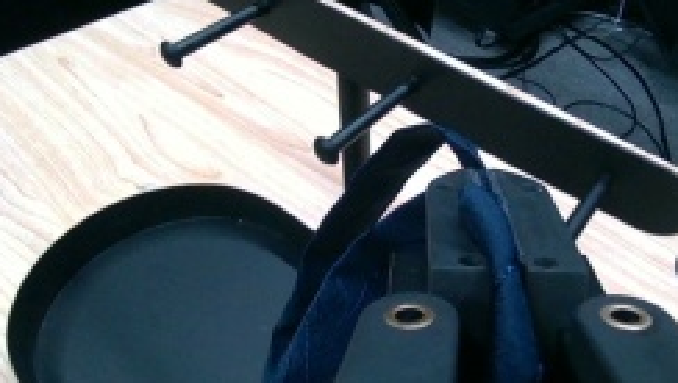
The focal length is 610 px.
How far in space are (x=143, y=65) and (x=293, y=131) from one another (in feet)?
0.518

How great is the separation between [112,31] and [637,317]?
0.582 m

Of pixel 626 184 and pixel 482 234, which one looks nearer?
pixel 482 234

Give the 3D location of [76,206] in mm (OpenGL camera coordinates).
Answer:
(-166, -10, -418)

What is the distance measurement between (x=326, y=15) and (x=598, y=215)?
0.880ft

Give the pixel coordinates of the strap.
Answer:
(351, 270)

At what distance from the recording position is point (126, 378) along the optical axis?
0.324m

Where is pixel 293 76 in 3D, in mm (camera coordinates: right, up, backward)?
(-36, 96, -519)

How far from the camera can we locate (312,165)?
0.438 m

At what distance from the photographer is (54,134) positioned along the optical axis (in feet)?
1.547

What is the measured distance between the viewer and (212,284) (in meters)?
0.362

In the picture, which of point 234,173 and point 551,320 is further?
point 234,173

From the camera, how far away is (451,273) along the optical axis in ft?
0.257

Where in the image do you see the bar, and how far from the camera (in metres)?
[401,62], 0.190 metres

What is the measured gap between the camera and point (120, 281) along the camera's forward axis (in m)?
0.368

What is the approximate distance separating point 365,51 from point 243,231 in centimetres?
21.4

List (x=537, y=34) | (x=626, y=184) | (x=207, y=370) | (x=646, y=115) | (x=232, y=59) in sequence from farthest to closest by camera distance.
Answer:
(x=537, y=34) → (x=646, y=115) → (x=232, y=59) → (x=207, y=370) → (x=626, y=184)

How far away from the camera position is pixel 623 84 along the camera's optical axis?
1542 mm

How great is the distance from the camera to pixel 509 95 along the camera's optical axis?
0.551 ft
